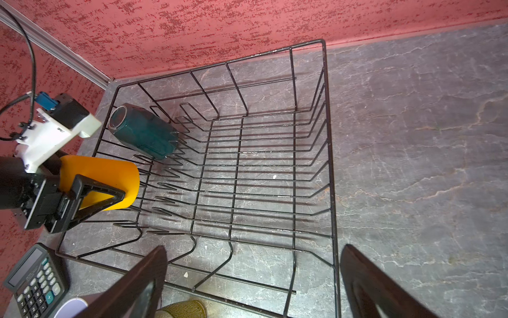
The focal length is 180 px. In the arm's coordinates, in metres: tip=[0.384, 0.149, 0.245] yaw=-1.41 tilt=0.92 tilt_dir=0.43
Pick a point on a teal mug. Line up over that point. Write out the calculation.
Teal mug: pixel (143, 135)
Where the gripper would land: (298, 245)
Offset right in the picture ≈ -0.257 m
Offset up in the picture ≈ 0.176 m
Picture right, in the arm's axes = (cos(yaw), sin(yaw)) = (cos(-1.41), sin(-1.41)) = (0.160, -0.987)
Picture up, in the arm's axes = (-sin(yaw), cos(yaw)) = (0.987, 0.160)
Move = offset right × picture right + offset up × picture up = -0.257 × (0.160, -0.987) + 0.176 × (0.987, 0.160) = (0.133, 0.282) m
New position = tip + move = (0.384, 0.149) + (0.133, 0.282) = (0.517, 0.431) m
Length of the move = √(0.133² + 0.282²) = 0.312 m
Already lined up (within 0.02 m)? 0.312 ≥ 0.02, so no
